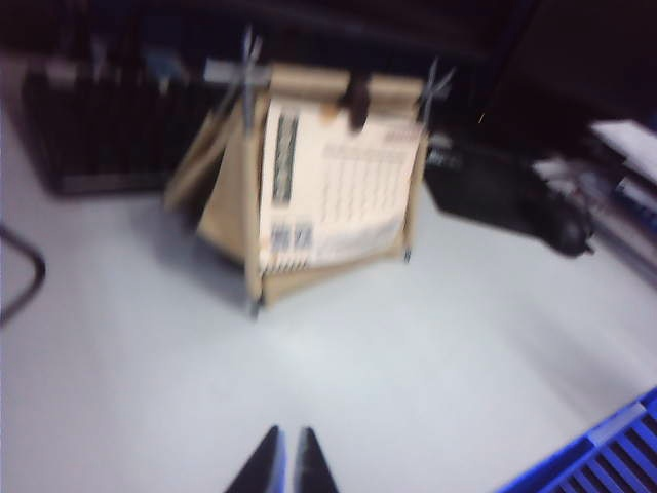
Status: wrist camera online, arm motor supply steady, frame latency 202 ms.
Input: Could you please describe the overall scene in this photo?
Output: The blurry photo shows a pale tabletop with a tan-framed stand holding a printed sheet that looks like a calendar. Dark objects sit behind and to the right of it, and part of a blue slatted item is visible in the lower right corner. The dark tips of a gripper appear at the bottom edge.
Input: Are the camera and the surface at (136, 329) less than 10 centimetres apart? Answer in JSON.
Output: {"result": false}
Input: In the actual world, the surface at (130, 320) is how far from the calendar near (231, 204)? (in centimeters) Answer in JSON.
Output: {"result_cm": 9.7}
Input: Is the surface at (528, 327) further away from the camera than the surface at (130, 277)? Answer in JSON.
Output: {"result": true}
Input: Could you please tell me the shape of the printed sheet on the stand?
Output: Roughly rectangular
Input: Is the surface at (3, 42) located more distant from the camera compared to the calendar near (231, 204)? Answer in JSON.
Output: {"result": true}
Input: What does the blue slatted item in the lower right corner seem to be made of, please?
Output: It seems to be plastic
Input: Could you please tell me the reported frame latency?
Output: The reported frame latency is 202 ms.
